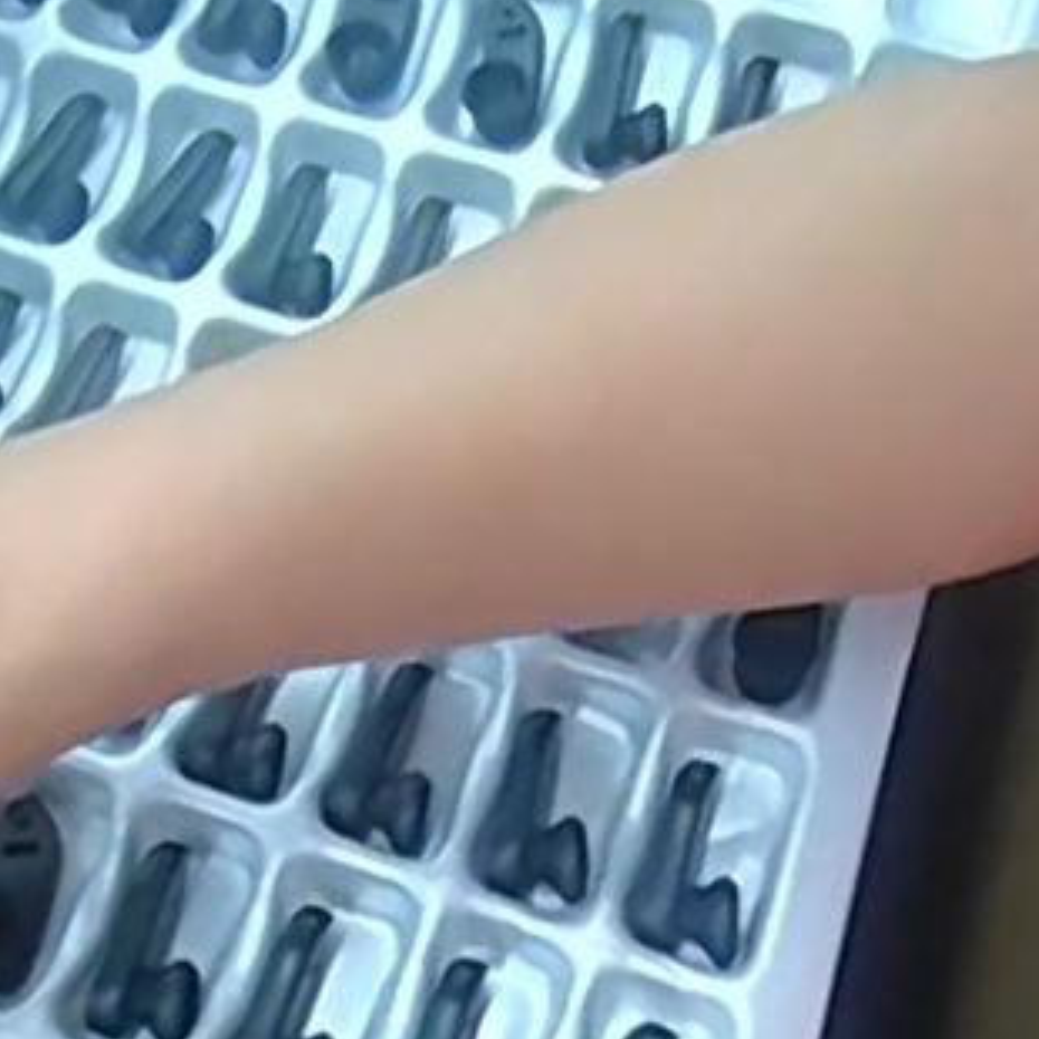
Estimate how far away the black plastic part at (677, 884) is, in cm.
35.0
